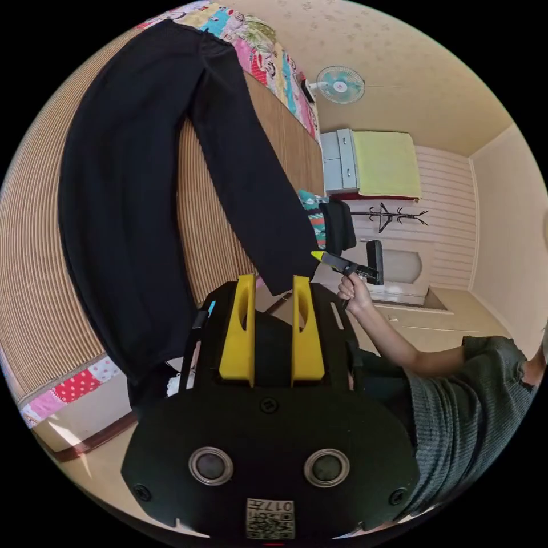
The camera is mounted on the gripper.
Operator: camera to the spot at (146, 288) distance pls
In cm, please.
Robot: around 21 cm
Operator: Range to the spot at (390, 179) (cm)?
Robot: around 153 cm
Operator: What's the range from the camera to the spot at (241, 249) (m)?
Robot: around 0.44 m
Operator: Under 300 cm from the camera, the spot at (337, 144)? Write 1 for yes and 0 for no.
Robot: 1
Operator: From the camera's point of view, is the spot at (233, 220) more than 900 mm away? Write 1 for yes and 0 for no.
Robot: 0
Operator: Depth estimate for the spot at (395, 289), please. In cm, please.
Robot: around 223 cm
